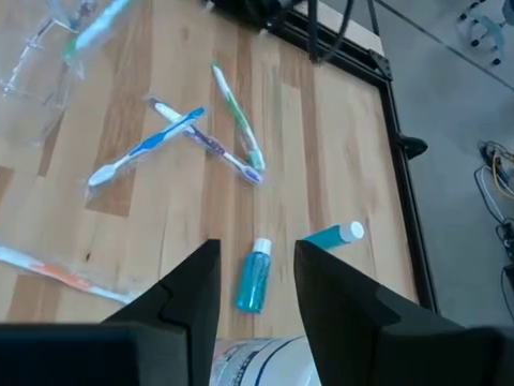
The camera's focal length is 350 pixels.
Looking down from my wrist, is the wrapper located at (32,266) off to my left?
Yes
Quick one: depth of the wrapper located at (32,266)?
About 12.7 inches from the camera.
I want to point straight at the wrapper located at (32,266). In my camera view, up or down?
Down, toward the wrapper located at (32,266).
